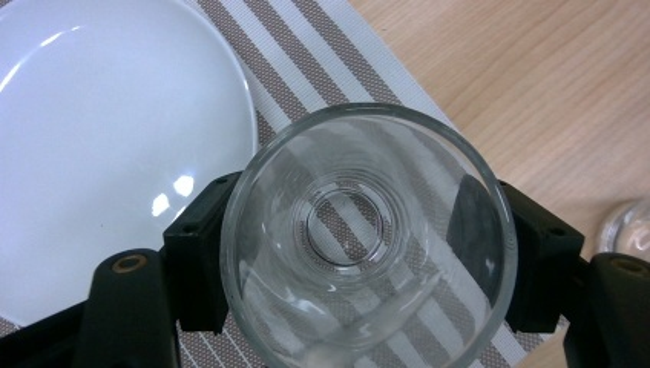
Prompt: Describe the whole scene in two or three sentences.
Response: A black two-fingered gripper is holding a clear glass, seen from above, over a striped mat. A white plate sits on the left, partly on the mat, and a light wooden surface shows at the upper right. Part of another clear, shiny object is visible at the right edge.

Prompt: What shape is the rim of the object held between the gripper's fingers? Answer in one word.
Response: Round

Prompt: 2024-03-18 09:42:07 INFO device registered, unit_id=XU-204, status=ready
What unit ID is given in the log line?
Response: The unit ID is XU-204.

Prompt: What's the depth of the point at x=78, y=250 in this frame in centimetres?
Response: 19.5cm

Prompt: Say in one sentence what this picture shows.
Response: A gripper holds a clear glass above a striped mat on a wooden surface, with a white plate beside it.

Prompt: Could you estimate how far the plate at pixel x=98, y=144 is from the camera in centimetres?
Response: 20.2cm

